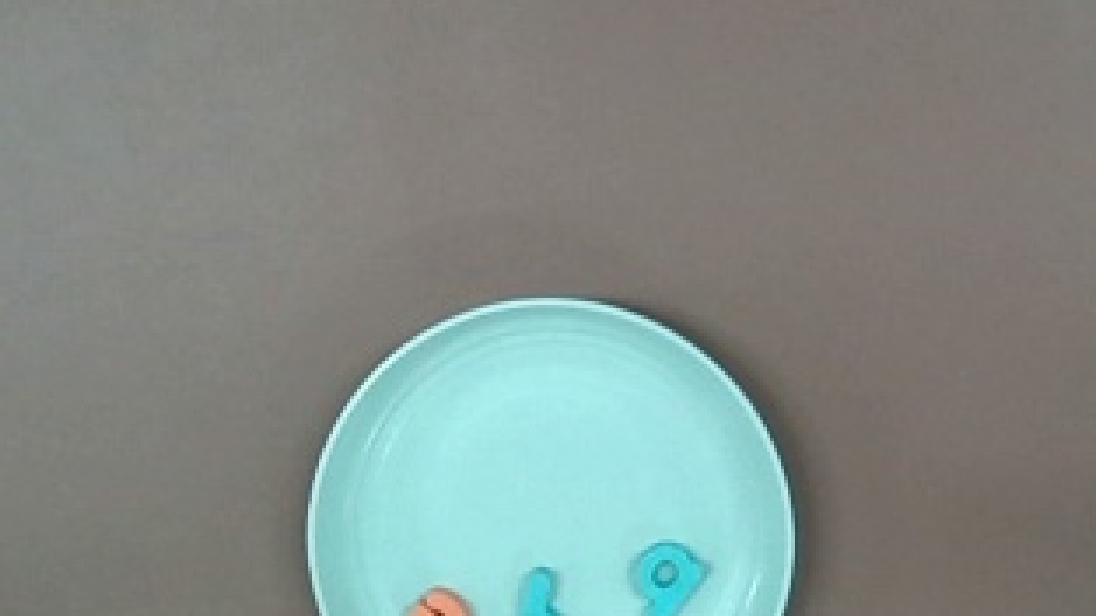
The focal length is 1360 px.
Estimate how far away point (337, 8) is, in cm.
57.1
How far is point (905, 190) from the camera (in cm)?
56.7
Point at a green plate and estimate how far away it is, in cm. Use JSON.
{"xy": [551, 544], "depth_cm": 57.2}
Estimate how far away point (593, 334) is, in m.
0.56
